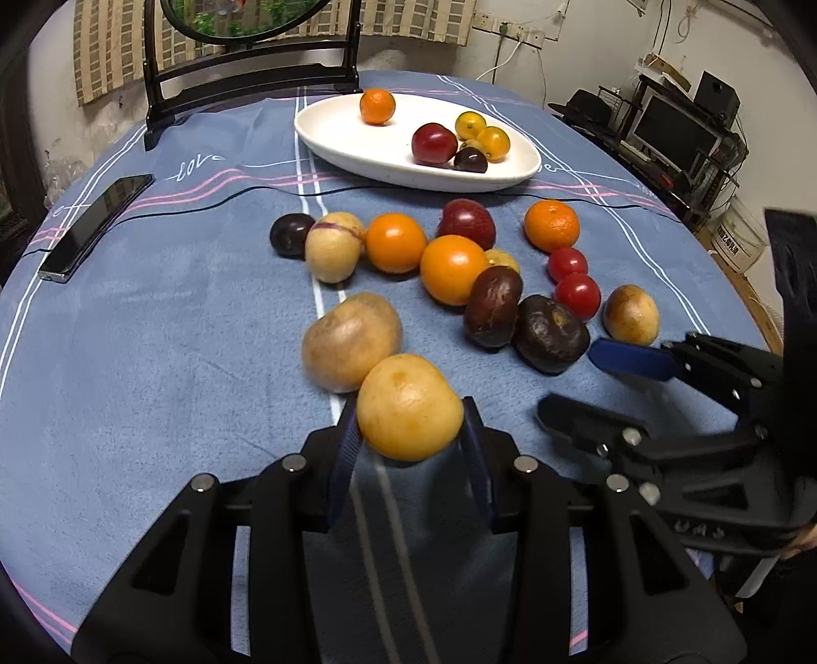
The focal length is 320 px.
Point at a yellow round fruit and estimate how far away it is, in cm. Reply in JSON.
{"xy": [409, 406], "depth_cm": 9.7}
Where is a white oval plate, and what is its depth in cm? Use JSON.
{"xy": [347, 136], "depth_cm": 29.3}
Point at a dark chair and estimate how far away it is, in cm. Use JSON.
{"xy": [247, 81], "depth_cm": 34.5}
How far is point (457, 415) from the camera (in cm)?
10.3
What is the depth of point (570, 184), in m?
0.302
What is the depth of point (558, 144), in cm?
38.1
